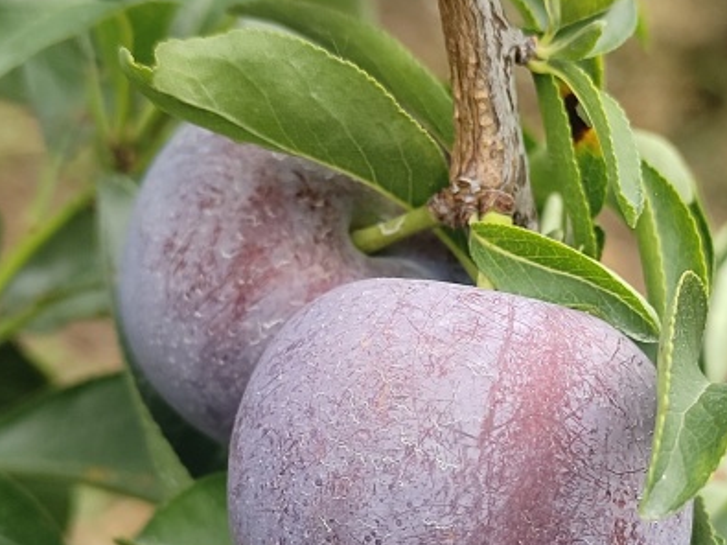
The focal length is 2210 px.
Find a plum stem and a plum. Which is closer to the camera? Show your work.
Plum stem: pixel (392, 229), depth ≈ 26.6 cm
Plum: pixel (453, 503), depth ≈ 23.0 cm
Comparison: 23.0 < 26.6
Closer to the camera: plum
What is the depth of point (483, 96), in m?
0.254
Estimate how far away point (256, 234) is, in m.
0.264
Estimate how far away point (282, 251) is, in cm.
26.4
